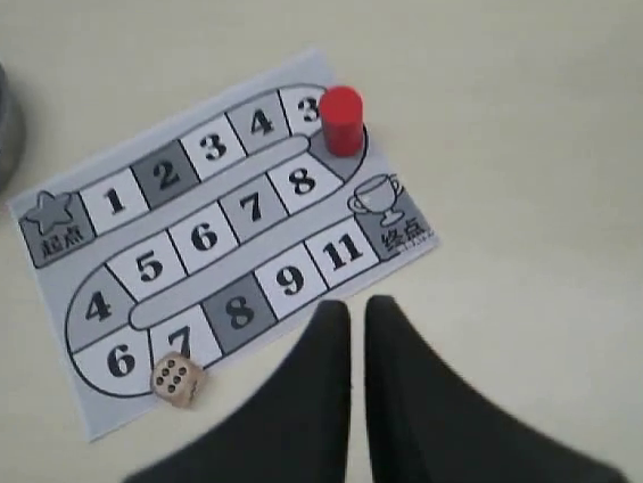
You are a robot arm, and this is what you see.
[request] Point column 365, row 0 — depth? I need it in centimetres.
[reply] About 51.2 cm
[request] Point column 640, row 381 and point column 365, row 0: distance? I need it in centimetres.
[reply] About 38.8 cm
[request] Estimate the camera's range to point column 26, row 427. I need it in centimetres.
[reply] About 42.6 cm
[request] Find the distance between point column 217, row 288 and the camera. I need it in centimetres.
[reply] About 44.5 cm
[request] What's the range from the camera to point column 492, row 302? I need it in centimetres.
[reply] About 42.5 cm
